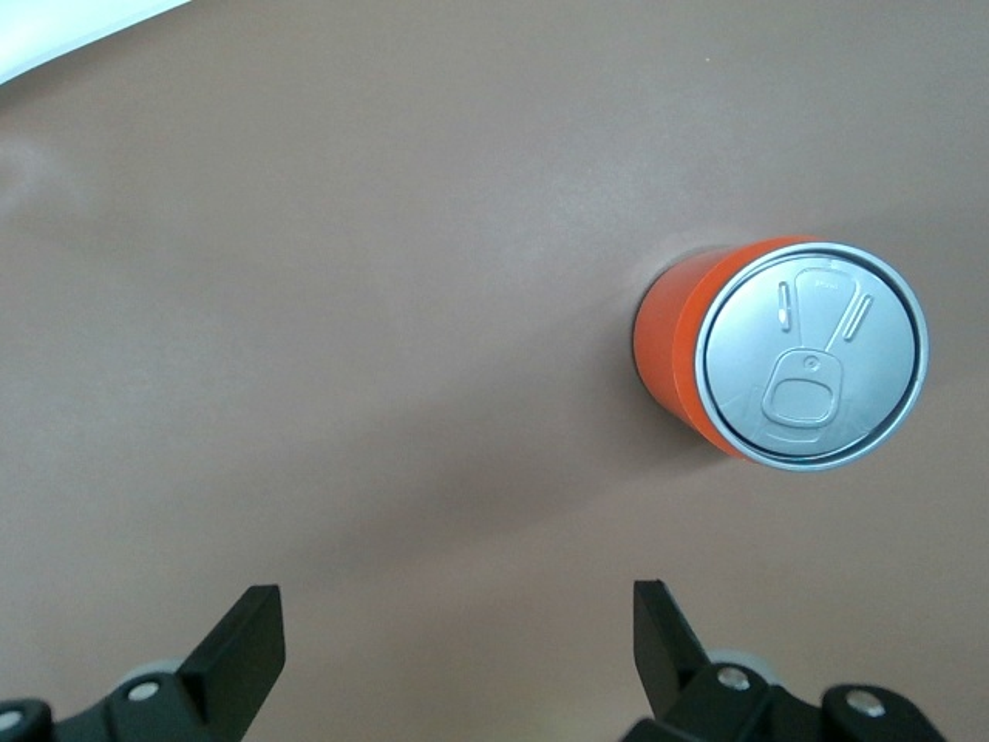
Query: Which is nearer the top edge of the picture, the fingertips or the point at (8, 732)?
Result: the fingertips
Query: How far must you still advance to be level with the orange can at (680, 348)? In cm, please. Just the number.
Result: 29.8
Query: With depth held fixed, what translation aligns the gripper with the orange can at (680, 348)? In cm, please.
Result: right: 15.3 and up: 4.4
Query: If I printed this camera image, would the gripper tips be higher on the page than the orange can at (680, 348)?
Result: no
